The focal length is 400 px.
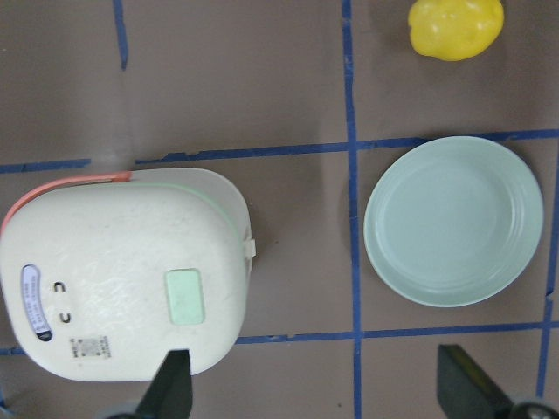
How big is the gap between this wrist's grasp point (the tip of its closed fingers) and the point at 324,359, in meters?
0.383

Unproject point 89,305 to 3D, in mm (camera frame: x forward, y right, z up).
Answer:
(304, -147, -74)

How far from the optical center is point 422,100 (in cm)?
44.5

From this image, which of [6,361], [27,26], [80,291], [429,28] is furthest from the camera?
[6,361]

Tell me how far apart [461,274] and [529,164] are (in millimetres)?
147

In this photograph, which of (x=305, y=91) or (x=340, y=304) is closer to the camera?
(x=305, y=91)

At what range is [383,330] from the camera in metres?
0.506

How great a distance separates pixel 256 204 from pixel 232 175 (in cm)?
4.4

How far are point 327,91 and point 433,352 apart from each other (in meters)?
0.350

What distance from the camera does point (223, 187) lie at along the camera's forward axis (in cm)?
39.9

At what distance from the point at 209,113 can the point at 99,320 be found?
0.247 m

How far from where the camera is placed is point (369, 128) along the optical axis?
45.2cm

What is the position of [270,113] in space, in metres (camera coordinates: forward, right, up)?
(0.450, -0.016, 0.105)

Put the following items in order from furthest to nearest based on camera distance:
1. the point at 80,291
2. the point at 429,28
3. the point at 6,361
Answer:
the point at 6,361, the point at 429,28, the point at 80,291

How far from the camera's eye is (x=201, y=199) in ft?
1.018

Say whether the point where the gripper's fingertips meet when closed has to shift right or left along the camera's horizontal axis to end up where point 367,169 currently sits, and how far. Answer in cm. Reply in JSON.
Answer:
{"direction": "right", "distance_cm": 8.4}

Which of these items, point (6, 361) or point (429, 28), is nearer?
point (429, 28)

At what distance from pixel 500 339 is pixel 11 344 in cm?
62.6

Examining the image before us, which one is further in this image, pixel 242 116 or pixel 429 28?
pixel 242 116

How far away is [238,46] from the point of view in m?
0.435

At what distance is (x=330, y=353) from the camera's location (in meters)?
0.514

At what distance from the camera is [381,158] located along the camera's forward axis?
0.459 meters

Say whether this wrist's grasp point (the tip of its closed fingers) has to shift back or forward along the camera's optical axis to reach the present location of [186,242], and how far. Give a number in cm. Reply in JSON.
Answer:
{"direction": "forward", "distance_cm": 13.7}

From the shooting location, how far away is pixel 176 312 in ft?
1.002

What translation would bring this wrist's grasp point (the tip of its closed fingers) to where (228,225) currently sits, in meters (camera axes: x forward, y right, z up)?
(0.159, -0.055, 0.045)

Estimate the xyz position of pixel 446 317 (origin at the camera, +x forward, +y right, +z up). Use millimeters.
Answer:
(501, 201, -138)

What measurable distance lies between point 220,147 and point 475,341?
396mm
